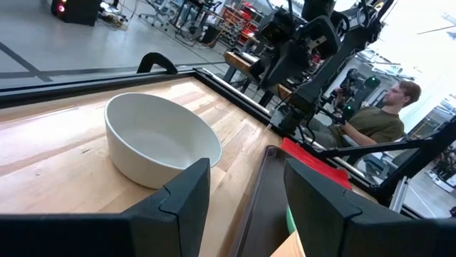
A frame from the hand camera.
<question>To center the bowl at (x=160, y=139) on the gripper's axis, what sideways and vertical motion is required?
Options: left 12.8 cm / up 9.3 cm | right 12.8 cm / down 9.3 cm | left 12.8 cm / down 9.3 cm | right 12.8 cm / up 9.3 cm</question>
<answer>left 12.8 cm / down 9.3 cm</answer>
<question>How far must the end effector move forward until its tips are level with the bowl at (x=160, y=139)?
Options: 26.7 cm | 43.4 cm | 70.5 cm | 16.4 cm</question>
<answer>26.7 cm</answer>
